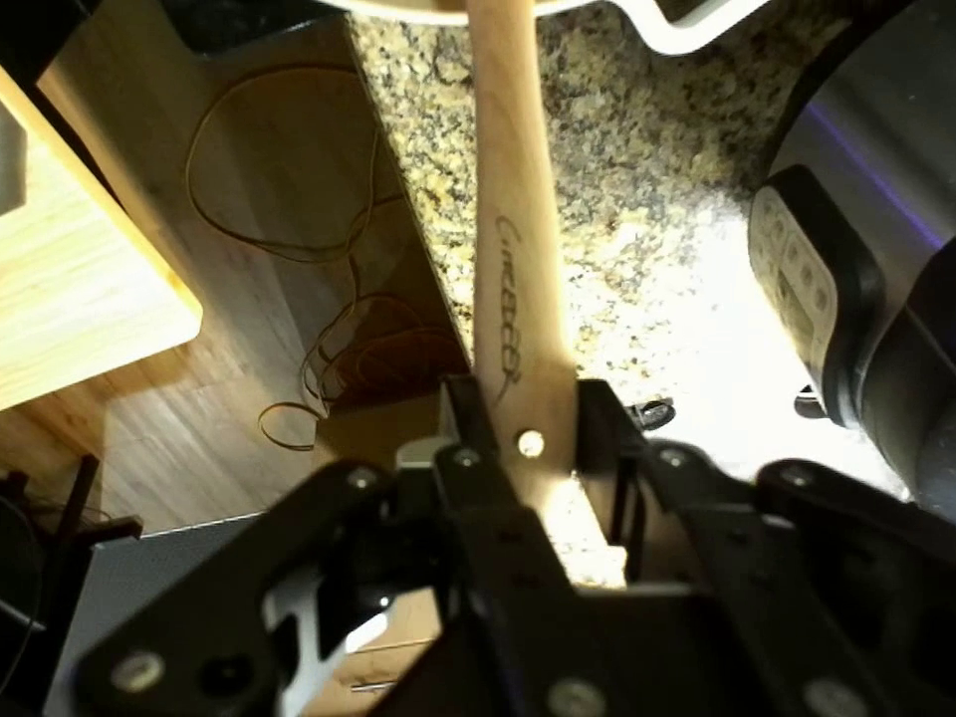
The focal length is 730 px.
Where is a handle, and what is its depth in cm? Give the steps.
Location: (513, 200)
Endpoints: (475, 257), (557, 249)
Span in the image = sqrt((557 - 475)**2 + (257 - 249)**2) = 82 px
Physical span ~ 1.8 cm
Distance from the camera = focal length * physical span / span in the image = 730 * 1.8 / 82 = 16.0 cm
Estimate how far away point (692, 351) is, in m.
0.579
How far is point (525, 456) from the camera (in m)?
0.158
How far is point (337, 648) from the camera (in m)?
0.116
